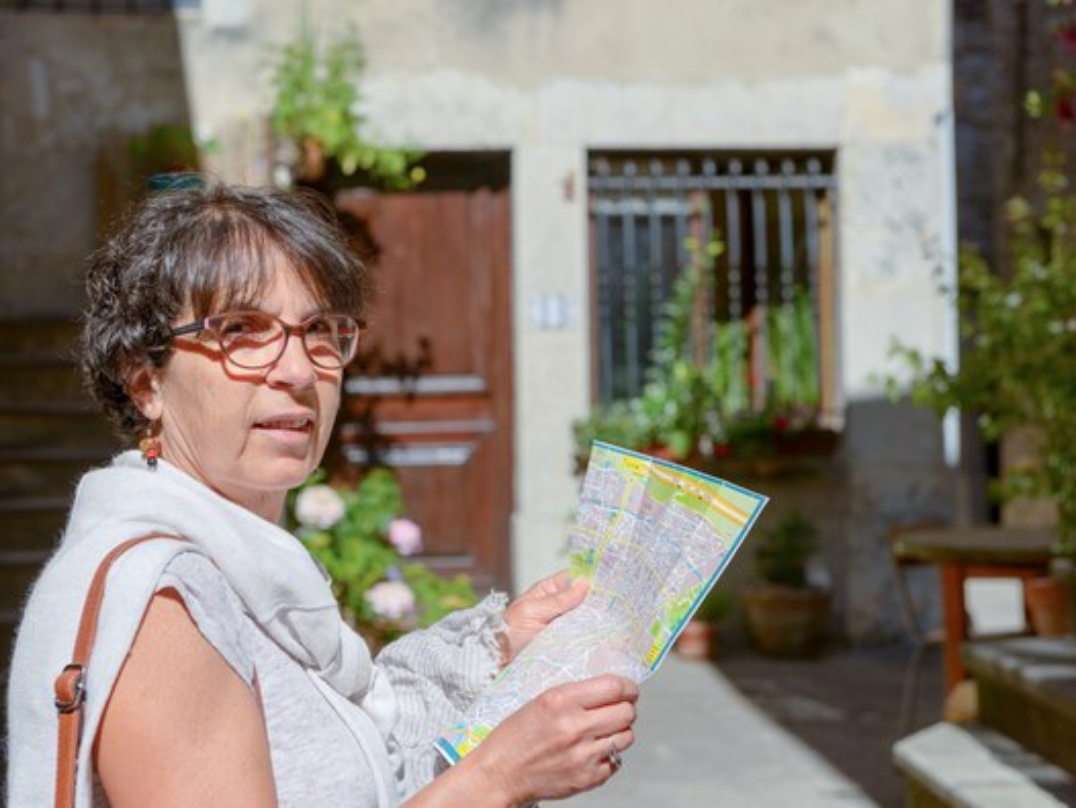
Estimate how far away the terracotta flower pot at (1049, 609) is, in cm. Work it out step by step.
Edges: (1049, 575), (1049, 637)
Physical size ≈ 18.7 cm
Size in pixels = 637 - 575 = 62 px
Focal length ≈ 1860 px
Distance from the camera = focal length * physical size / size in pixels = 1860 * 18.7 / 62 = 561.0 cm
